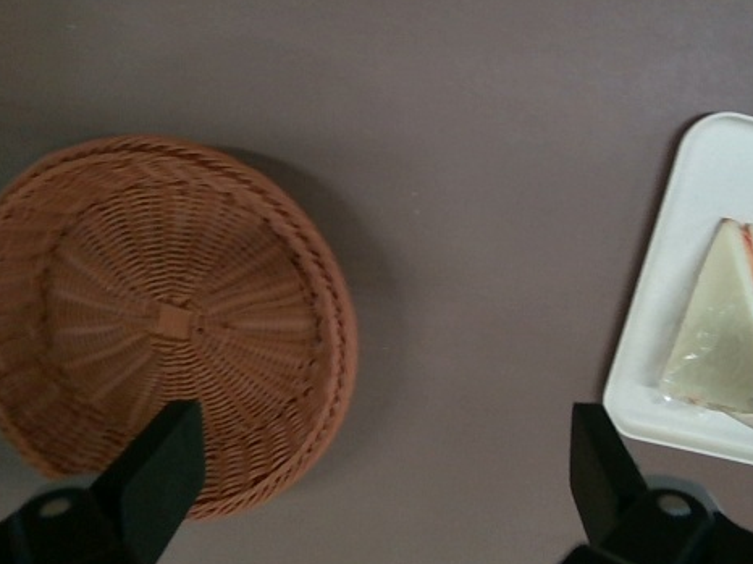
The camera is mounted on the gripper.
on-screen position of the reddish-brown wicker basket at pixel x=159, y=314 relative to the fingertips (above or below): Above.
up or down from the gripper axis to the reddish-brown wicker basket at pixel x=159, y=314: Down.
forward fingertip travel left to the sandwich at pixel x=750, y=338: 256mm.
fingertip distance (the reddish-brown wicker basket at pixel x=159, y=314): 382mm.
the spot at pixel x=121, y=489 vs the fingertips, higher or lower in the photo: Lower.
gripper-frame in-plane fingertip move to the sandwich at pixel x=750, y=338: Right: 229mm, then down: 82mm.
